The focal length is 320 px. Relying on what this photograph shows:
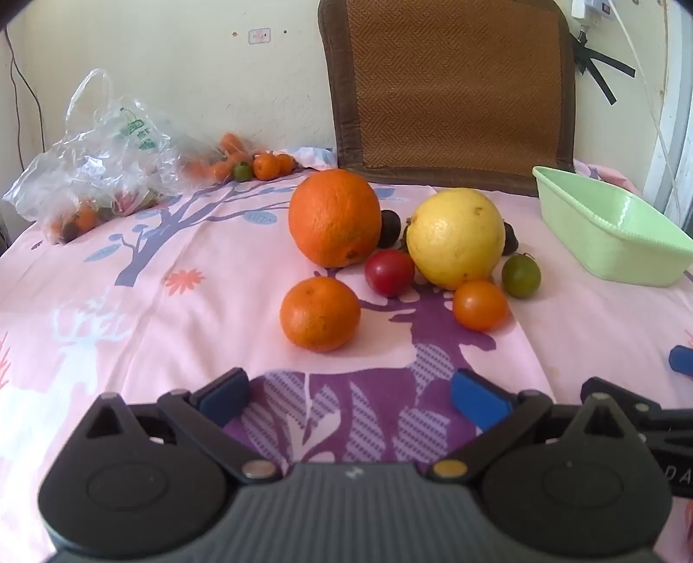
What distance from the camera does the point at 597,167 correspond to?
1.388ft

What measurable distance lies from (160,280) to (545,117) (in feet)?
1.786

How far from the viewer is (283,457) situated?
0.395 feet

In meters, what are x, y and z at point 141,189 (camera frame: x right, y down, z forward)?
(-0.270, -0.137, 0.328)

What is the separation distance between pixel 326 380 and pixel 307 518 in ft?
0.350

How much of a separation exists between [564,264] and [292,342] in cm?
22.9

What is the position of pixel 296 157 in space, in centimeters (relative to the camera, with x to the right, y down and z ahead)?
(-8.5, -20.5, 43.6)

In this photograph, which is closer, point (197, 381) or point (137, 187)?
point (197, 381)

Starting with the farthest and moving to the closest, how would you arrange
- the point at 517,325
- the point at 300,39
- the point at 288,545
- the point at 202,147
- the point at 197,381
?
the point at 202,147 > the point at 300,39 > the point at 517,325 > the point at 197,381 > the point at 288,545

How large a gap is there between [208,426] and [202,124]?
20.21 inches

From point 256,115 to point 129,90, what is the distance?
25.2 centimetres

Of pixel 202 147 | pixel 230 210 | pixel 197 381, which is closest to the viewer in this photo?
pixel 197 381

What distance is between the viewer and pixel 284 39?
34.6 centimetres

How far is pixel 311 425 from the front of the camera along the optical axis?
0.132 meters

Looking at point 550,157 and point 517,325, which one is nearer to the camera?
point 517,325

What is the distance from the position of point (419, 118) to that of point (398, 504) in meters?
0.475

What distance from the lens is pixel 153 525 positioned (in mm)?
37

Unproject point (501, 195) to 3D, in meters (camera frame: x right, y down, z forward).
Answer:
(0.186, -0.129, 0.362)

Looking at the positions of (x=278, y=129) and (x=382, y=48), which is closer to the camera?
(x=382, y=48)

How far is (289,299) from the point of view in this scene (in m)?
0.161

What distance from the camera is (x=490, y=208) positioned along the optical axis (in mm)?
172

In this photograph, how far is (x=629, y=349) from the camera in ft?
0.519

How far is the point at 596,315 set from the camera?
184 millimetres
